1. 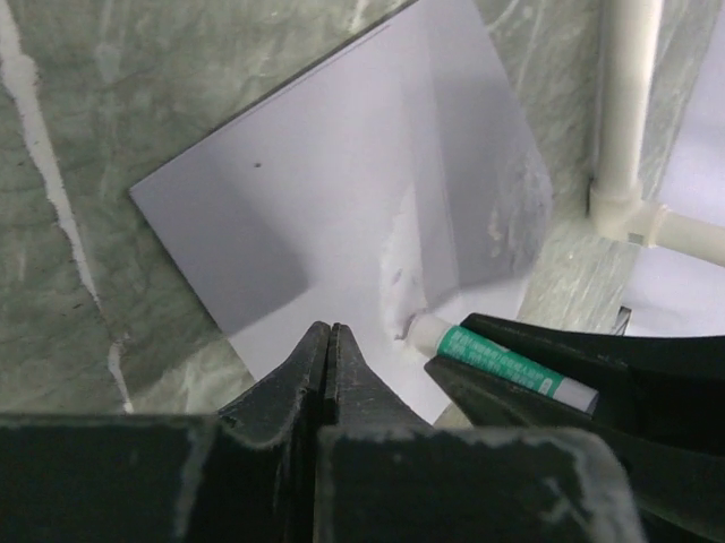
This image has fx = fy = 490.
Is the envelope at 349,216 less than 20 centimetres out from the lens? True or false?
true
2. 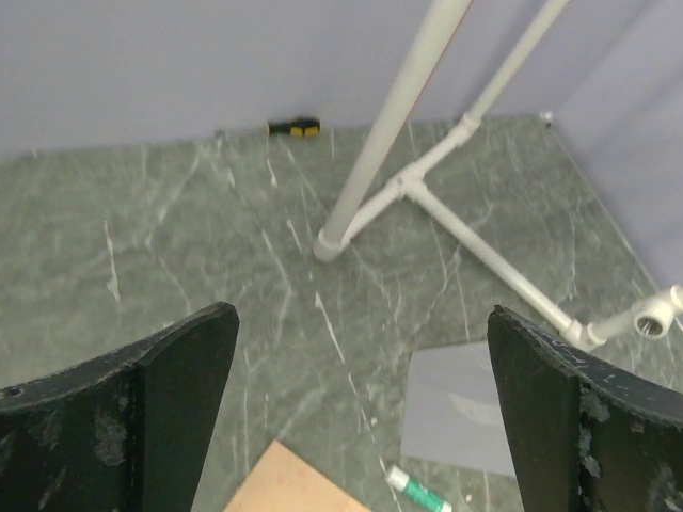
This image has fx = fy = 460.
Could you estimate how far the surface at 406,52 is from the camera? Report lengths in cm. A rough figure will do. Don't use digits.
sixty-eight centimetres
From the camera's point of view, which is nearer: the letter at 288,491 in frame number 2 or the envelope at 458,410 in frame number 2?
the letter
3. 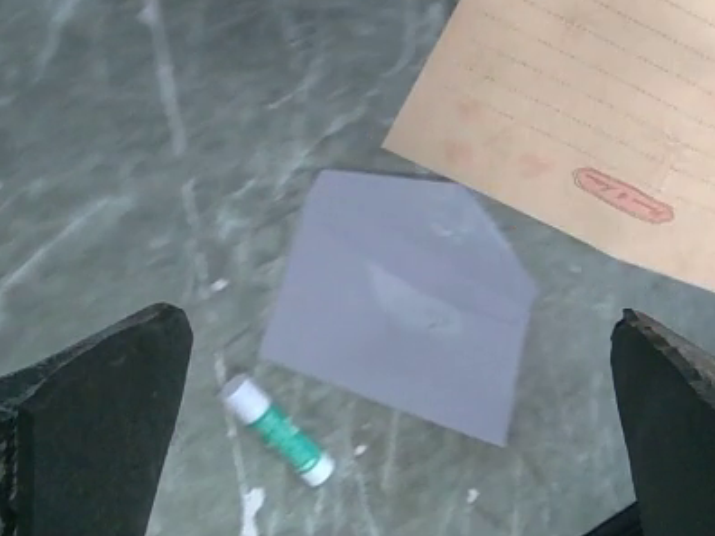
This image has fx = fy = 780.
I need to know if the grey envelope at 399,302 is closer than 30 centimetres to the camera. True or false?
false
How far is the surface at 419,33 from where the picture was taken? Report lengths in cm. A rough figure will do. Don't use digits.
fifty-eight centimetres
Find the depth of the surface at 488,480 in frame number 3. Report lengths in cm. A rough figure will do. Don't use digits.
fifty-seven centimetres
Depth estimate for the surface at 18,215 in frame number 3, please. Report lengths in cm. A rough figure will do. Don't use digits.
forty centimetres
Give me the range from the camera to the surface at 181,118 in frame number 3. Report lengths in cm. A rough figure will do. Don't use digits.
forty-six centimetres
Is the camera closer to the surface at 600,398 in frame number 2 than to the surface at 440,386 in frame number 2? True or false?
true
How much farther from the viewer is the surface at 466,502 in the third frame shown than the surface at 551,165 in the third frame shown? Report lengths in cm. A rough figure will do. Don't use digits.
thirty-five centimetres
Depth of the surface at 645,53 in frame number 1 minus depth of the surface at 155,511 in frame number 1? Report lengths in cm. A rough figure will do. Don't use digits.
twenty-four centimetres
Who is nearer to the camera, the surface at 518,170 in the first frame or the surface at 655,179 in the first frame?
the surface at 518,170 in the first frame
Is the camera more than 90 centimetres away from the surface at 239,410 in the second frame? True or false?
false
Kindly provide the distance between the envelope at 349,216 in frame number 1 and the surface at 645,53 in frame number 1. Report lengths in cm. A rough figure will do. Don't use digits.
twenty-one centimetres
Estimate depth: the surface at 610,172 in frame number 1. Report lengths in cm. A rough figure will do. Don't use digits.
thirty-three centimetres
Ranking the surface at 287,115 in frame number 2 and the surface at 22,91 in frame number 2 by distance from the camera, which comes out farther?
the surface at 287,115 in frame number 2
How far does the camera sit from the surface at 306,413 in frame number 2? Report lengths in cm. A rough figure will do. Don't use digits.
fifty-three centimetres
